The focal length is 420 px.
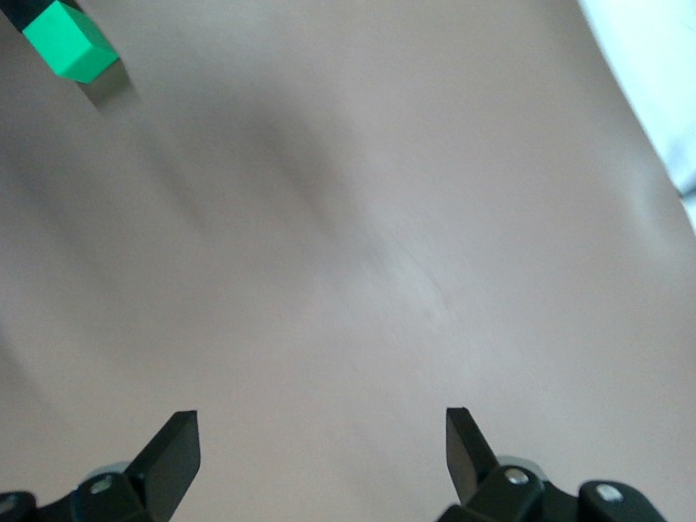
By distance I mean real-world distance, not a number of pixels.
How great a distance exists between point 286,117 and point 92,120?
0.501 feet

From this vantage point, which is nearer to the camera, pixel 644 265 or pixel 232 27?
pixel 232 27

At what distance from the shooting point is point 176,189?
13.37 inches

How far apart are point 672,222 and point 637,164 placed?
5.8 cm

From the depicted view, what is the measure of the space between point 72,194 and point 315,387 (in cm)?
25.9

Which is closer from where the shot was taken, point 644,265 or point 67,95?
point 67,95

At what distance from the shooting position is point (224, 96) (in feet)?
1.071

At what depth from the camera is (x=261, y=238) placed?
348 mm

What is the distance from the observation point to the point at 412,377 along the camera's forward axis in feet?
1.220

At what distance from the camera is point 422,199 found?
13.49 inches

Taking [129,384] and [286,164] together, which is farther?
[129,384]

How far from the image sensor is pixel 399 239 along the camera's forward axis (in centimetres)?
34.9

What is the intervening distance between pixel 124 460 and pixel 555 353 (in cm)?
40.2

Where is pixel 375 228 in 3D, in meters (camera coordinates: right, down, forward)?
(0.021, -0.028, 0.347)

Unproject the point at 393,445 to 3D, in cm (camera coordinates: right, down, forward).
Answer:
(3.9, 16.7, 38.4)

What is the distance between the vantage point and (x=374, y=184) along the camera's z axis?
0.340 meters

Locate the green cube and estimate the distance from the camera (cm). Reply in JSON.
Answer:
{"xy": [67, 40], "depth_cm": 28.4}

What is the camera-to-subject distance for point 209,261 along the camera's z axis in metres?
0.351
